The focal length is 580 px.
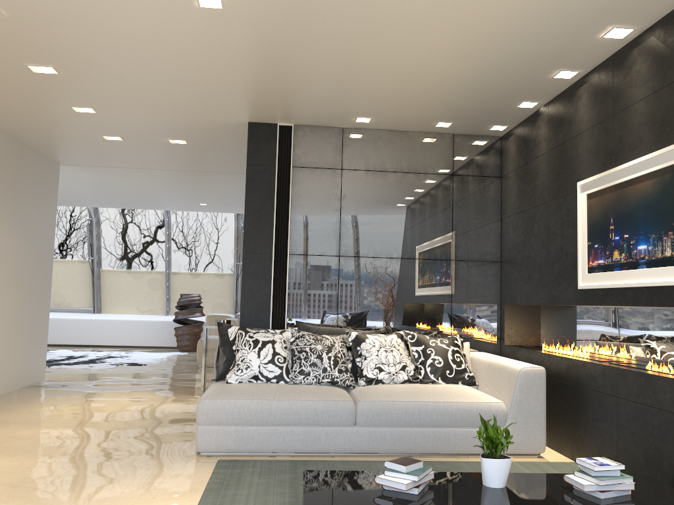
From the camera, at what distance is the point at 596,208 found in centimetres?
417

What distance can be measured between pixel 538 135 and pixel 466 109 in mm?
672

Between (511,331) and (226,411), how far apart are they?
119 inches

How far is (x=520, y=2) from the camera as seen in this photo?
3398mm

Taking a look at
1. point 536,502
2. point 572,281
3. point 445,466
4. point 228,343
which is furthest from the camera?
point 228,343

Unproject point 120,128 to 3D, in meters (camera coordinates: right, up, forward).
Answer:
(-2.29, 1.31, 6.17)

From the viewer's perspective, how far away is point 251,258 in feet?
18.7

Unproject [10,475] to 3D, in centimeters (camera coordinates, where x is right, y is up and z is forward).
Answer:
(-203, -139, 363)

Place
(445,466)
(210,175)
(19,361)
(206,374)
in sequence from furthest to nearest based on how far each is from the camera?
(210,175) > (19,361) > (206,374) > (445,466)

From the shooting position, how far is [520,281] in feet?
17.8

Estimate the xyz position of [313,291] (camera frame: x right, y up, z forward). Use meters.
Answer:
(-0.23, -0.38, 5.74)

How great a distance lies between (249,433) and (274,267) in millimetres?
1909

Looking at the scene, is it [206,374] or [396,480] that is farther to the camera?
[206,374]

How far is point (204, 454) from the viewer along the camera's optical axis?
4.19 meters

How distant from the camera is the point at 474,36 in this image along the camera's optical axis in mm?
3838

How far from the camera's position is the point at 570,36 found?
3.80 metres

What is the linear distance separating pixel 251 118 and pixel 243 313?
74.9 inches

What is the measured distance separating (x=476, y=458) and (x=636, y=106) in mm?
2697

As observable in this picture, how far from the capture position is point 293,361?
5104 mm

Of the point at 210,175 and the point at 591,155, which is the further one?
the point at 210,175

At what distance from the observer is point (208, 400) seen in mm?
4220

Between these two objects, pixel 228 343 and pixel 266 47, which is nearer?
pixel 266 47

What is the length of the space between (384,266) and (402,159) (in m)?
1.11
